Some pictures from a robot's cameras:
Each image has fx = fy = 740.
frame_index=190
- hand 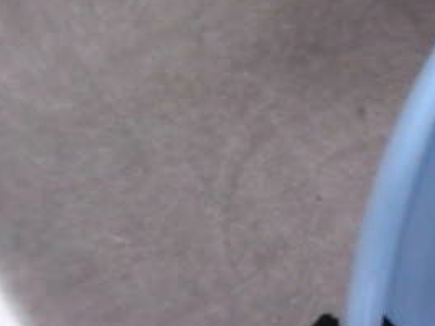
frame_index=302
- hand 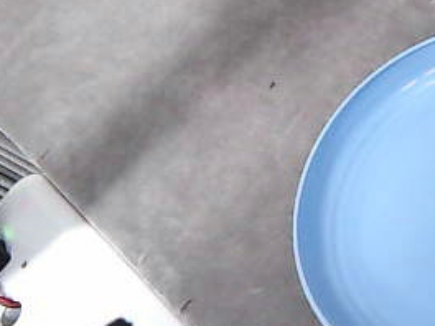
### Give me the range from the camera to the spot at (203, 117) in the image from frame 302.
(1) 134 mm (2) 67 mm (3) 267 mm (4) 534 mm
4

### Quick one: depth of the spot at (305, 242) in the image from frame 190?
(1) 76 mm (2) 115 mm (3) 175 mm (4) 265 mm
4

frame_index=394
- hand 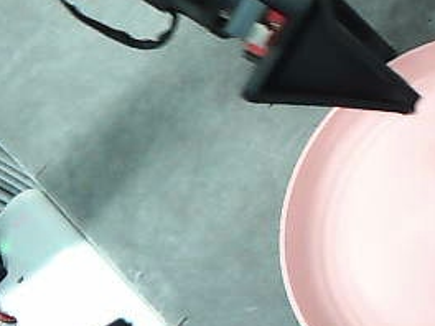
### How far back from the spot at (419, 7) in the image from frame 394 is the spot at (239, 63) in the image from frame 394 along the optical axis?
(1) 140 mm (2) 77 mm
2

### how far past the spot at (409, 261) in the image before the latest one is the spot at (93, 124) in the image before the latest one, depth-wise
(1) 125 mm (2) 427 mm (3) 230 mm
3

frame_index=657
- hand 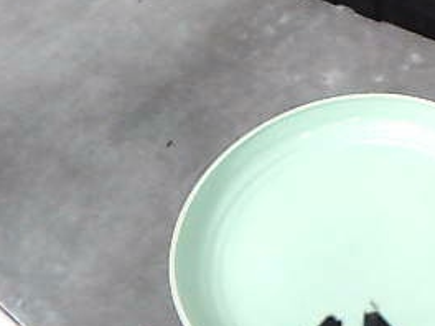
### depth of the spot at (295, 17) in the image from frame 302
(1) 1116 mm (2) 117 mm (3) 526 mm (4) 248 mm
3

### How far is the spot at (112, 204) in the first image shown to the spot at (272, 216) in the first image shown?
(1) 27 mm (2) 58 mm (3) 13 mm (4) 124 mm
2

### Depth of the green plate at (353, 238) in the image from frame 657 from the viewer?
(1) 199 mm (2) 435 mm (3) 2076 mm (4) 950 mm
2

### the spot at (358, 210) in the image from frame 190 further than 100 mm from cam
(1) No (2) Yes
2

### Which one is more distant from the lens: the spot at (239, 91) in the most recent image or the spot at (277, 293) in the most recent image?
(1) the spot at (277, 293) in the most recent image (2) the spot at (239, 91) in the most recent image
2

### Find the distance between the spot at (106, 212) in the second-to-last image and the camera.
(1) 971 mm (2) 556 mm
2

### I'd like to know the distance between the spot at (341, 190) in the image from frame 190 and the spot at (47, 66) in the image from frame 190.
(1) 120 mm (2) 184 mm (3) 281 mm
1

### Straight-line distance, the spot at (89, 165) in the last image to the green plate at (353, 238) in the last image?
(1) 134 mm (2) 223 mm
2

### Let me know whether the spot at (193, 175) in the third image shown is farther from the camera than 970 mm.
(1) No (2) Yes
1

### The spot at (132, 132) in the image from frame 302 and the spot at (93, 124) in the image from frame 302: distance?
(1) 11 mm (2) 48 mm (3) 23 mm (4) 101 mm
2

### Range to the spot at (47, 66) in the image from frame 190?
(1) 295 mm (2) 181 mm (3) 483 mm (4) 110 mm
1

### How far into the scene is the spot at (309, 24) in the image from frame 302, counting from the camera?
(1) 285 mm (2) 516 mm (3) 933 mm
2

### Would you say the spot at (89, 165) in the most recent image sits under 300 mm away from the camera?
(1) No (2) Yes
1

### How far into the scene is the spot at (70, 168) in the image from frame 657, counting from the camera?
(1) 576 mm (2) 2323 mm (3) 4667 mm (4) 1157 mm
1

